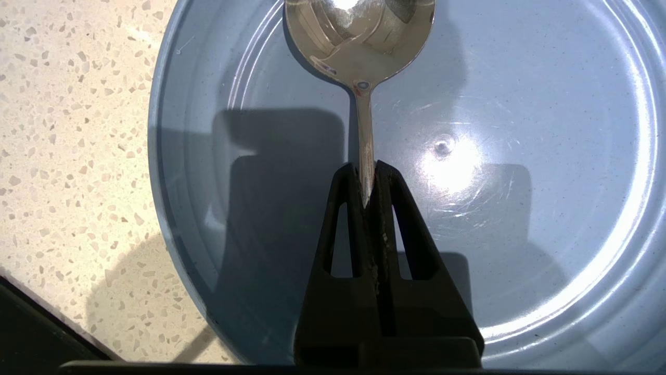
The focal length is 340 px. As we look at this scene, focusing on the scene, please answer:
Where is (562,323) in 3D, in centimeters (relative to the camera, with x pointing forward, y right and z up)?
(13.1, 9.0, -5.2)

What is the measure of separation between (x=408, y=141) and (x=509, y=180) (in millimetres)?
42

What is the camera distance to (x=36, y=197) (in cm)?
14.9

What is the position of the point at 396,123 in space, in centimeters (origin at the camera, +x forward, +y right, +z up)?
(13.3, 2.5, 2.7)

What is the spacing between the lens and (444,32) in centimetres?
12.9

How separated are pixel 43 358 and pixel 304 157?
0.148 meters

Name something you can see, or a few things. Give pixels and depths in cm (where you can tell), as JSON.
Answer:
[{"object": "round light-blue plate", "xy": [520, 260], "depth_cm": 13.3}, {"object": "slim silver metal spoon", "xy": [366, 78]}]

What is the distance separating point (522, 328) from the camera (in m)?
0.133

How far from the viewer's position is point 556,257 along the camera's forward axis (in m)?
0.131

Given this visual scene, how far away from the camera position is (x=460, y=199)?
5.21 inches

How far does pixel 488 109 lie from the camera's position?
0.426ft

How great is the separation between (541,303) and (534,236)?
28mm

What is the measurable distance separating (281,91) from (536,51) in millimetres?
99

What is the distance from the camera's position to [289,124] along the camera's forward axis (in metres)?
0.136

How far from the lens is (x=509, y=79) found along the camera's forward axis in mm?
128
